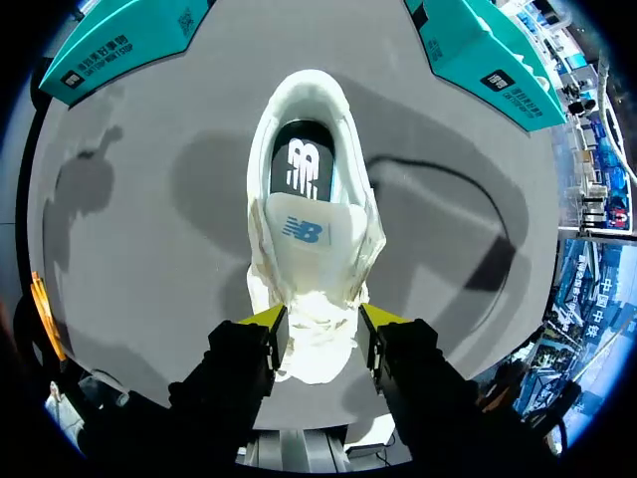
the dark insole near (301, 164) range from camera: 184 millimetres.
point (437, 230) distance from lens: 257 millimetres.
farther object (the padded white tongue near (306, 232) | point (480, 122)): Point (480, 122).
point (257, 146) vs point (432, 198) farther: Point (432, 198).
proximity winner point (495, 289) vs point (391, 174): Point (391, 174).
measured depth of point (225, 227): 213 millimetres.
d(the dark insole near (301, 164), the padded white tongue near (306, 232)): 82 millimetres.
